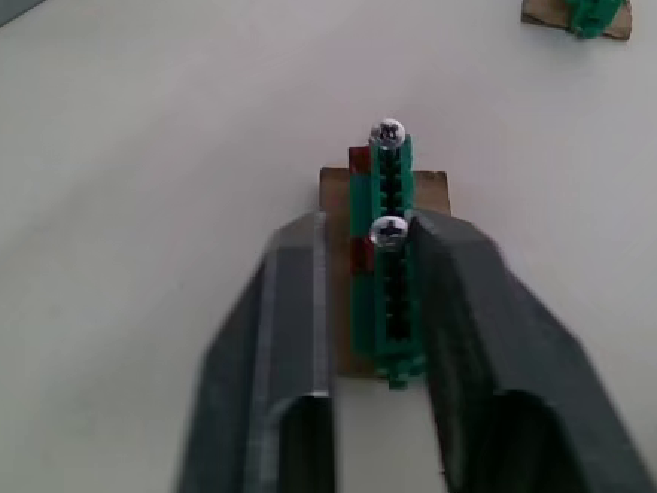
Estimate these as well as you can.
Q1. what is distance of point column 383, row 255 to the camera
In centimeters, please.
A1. 11 centimeters

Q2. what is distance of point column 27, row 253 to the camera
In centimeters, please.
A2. 13 centimeters

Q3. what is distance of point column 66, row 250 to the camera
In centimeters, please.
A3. 13 centimeters

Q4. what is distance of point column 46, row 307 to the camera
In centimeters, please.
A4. 12 centimeters

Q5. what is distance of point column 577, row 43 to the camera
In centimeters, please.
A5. 15 centimeters

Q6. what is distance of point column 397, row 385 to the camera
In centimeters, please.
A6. 10 centimeters

